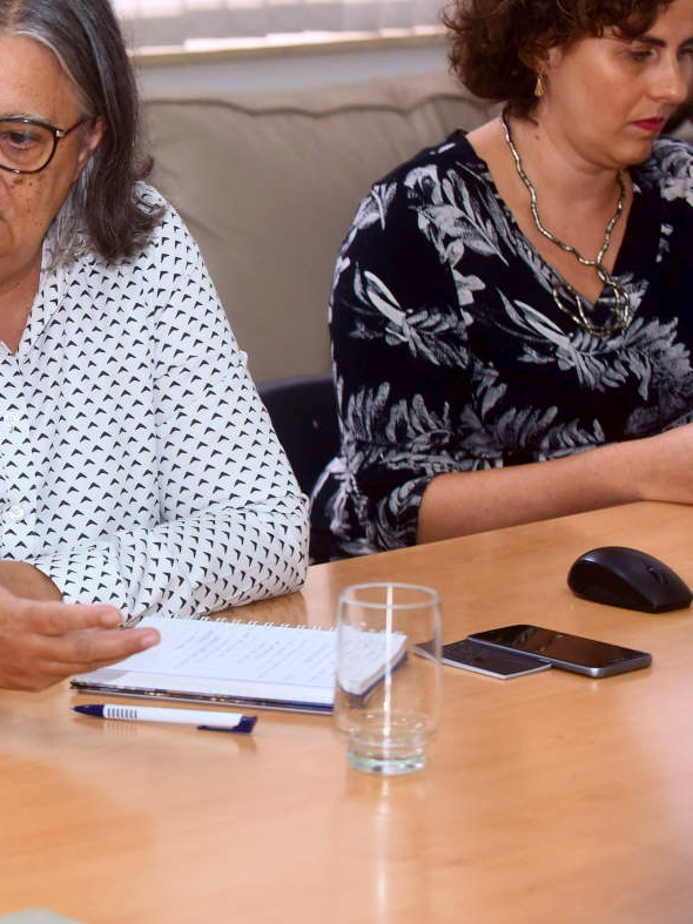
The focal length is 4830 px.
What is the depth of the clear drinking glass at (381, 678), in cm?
357.5
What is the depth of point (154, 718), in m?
3.670
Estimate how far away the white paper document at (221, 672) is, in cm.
374.5
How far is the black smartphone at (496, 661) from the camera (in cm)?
380.0
